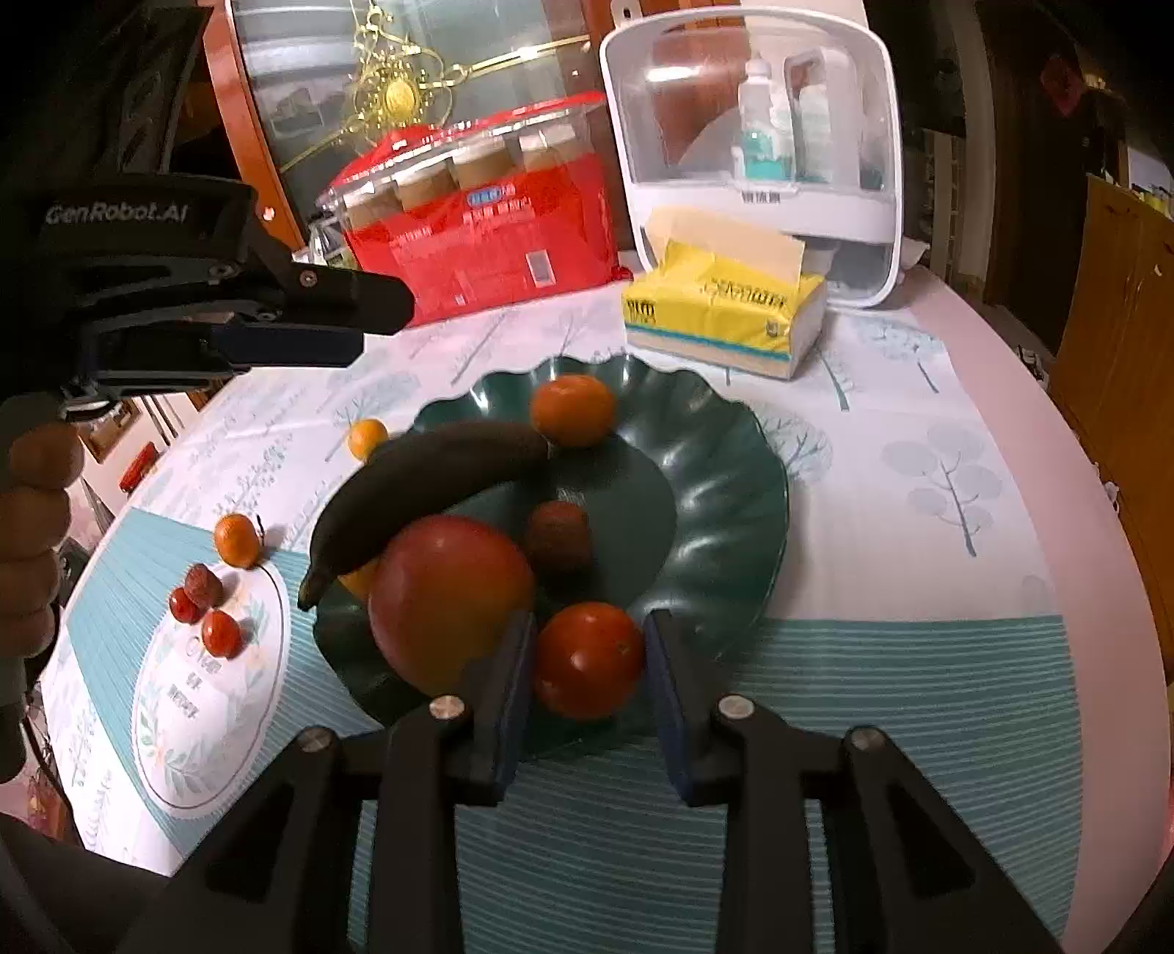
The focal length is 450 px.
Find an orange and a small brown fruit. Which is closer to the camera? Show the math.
Orange: at (572, 409), depth ≈ 23.5 cm
Small brown fruit: at (559, 536), depth ≈ 18.2 cm
Comparison: 18.2 < 23.5
Closer to the camera: small brown fruit
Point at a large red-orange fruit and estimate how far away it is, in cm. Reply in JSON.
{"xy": [447, 598], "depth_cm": 13.1}
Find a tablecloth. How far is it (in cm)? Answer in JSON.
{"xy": [917, 682], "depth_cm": 13.2}
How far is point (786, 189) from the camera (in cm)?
26.4
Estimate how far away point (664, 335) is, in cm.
30.9
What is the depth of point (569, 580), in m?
0.20
